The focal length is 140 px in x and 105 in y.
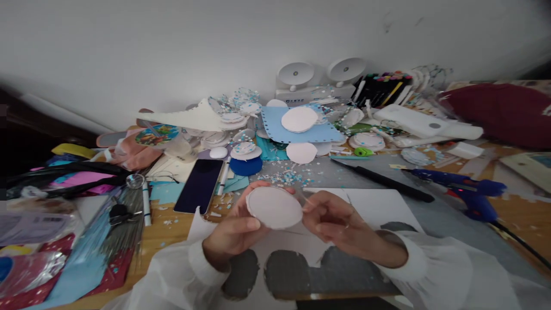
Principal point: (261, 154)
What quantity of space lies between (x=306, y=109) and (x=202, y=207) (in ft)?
1.213

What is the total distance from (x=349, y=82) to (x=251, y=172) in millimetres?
468

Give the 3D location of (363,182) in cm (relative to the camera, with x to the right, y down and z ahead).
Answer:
(22.9, 8.4, 30.6)

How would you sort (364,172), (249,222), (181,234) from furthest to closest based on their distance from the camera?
(364,172) → (181,234) → (249,222)

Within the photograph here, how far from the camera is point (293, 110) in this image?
0.333 metres

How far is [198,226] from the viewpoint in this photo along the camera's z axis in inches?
10.22

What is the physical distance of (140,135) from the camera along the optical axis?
28.6 centimetres

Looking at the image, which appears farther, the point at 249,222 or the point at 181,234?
the point at 181,234

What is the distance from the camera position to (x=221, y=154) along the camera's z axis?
0.368m

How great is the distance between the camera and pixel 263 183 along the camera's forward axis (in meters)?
0.200

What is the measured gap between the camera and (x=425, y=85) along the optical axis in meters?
0.364

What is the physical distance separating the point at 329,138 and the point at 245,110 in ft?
0.762

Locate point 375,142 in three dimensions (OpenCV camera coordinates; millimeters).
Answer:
(295, -43, 353)

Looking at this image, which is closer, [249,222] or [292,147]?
[249,222]

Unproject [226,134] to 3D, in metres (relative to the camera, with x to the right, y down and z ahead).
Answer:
(-0.099, -0.078, 0.391)

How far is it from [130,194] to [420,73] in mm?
837

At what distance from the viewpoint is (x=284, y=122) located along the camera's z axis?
1.101 feet

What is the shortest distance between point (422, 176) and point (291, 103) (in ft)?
1.307

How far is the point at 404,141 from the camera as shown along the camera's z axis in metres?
0.356

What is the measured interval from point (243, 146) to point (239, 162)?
0.209 ft

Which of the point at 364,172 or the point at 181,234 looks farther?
the point at 364,172

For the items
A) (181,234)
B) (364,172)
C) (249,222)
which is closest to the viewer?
(249,222)

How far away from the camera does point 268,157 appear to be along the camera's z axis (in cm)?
36.6
